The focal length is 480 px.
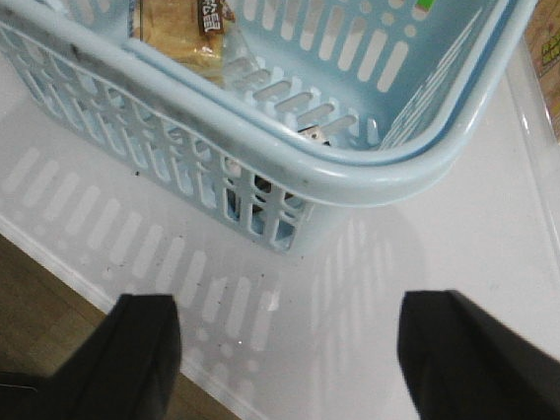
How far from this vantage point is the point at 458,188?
0.411m

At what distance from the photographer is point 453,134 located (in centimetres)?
19.8

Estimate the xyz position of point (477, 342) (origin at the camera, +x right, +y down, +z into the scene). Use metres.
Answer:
(0.038, 0.025, 0.095)

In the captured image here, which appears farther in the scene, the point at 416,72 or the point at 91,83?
the point at 416,72

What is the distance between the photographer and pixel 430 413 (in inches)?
3.74

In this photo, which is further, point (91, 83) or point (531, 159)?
point (531, 159)

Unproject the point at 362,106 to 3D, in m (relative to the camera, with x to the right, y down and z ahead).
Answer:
(0.072, -0.090, 0.424)

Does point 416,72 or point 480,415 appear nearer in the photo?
point 480,415

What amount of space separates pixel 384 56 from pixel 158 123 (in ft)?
0.667

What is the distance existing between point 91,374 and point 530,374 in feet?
0.244

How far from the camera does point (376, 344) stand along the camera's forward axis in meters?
0.347

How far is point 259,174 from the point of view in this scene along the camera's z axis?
0.198m

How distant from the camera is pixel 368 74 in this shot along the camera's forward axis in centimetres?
40.3

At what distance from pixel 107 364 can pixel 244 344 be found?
0.254 metres

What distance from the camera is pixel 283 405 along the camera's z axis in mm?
323

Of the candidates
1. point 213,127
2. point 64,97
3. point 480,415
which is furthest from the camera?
point 64,97

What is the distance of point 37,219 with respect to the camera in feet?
1.162

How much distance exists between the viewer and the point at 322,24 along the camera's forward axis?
0.388 m

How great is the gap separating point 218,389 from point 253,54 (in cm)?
28.2

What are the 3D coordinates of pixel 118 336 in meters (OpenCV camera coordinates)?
(-0.032, 0.025, 0.098)

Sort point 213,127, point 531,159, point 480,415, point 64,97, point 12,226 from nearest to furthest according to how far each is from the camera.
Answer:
point 480,415
point 213,127
point 64,97
point 12,226
point 531,159

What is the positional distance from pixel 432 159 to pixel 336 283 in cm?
18.8

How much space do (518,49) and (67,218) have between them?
0.447 meters
